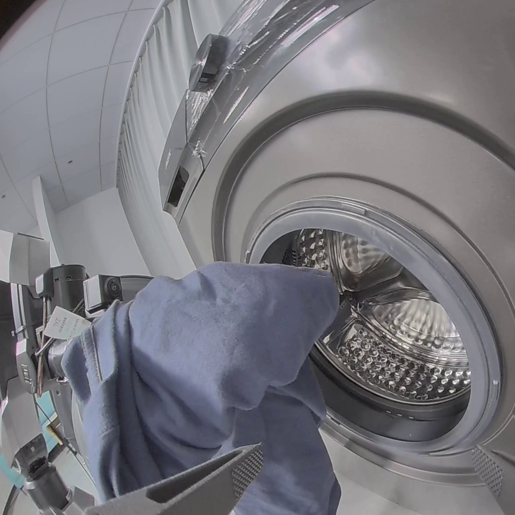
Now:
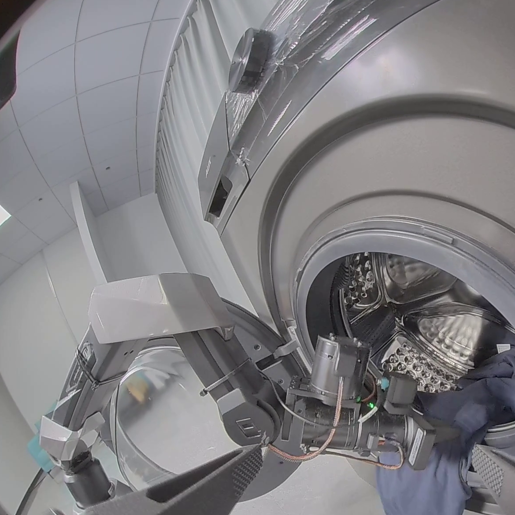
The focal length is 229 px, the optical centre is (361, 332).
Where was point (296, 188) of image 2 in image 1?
[245, 175]
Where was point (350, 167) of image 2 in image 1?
[290, 154]
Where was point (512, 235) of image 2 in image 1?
[423, 206]
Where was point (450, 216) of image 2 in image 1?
[372, 193]
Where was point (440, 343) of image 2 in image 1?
[396, 329]
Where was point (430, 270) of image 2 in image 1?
[381, 257]
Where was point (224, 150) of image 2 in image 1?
[182, 143]
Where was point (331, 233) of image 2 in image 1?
[275, 215]
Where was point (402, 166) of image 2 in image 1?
[332, 152]
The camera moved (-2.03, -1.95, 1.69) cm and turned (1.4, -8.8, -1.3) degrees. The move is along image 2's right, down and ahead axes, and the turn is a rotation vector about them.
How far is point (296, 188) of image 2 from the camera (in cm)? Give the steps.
In image 1: (245, 175)
Lens distortion: too large to triangulate
Estimated depth ≈ 17.2 cm
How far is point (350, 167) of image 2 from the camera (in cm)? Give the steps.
In image 1: (290, 154)
Lens distortion: too large to triangulate
Estimated depth ≈ 13.2 cm
